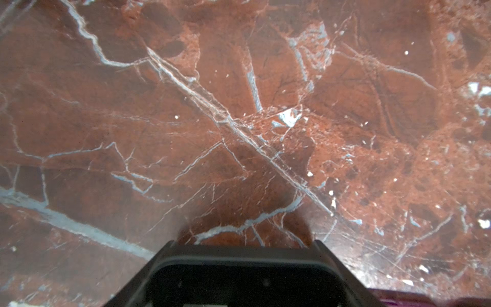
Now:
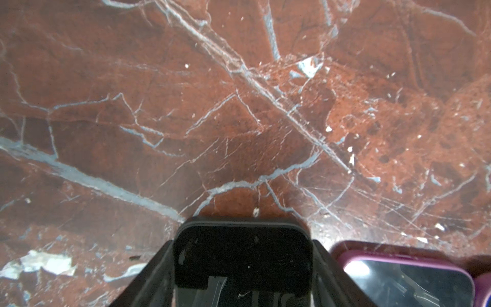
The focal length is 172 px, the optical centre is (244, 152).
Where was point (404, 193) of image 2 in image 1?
[386, 235]
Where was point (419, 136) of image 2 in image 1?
[395, 179]
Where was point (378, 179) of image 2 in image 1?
[360, 222]
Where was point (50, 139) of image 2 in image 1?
[42, 187]
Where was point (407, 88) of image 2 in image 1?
[379, 135]
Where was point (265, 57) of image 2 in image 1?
[248, 109]
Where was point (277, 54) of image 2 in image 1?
[259, 106]
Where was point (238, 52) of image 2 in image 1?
[224, 104]
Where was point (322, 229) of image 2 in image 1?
hidden
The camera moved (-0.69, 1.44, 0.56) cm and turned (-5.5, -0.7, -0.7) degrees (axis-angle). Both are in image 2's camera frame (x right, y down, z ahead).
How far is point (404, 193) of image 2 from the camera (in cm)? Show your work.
Same point in image 1: (386, 235)
Lens distortion: small, but non-square pixels can throw off triangulation
Depth ≈ 9.4 cm
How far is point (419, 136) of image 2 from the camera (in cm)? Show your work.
Same point in image 1: (395, 179)
Lens distortion: small
Corrected for the turn = (395, 179) rotated by (5.5, 0.7, 0.7) degrees = (397, 164)
Disparity in y = 164 - 136 = 28 px
Pixels from centre = 164 - 152 = 12 px
Depth = (focal length · move down - pixels from centre · move ahead) / disparity = (172 · 1.44 - 12 · 0.56) / 28 = (247.68 - 6.72) / 28 = 240.96 / 28 = 8.6 cm
